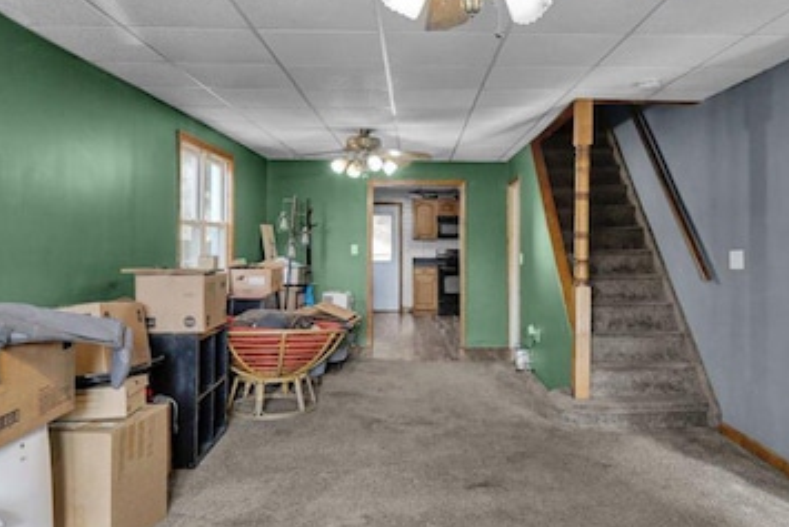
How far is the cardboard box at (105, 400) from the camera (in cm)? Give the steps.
Endpoints: (63, 421), (148, 400)
Actual size ≈ 36.1 cm
Size in pixels = √((148 - 63)² + (421 - 400)²) = 88 px
Focal length ≈ 600 px
Distance from the camera = focal length × actual size / size in pixels = 600 × 36.1 / 88 = 246.1 cm
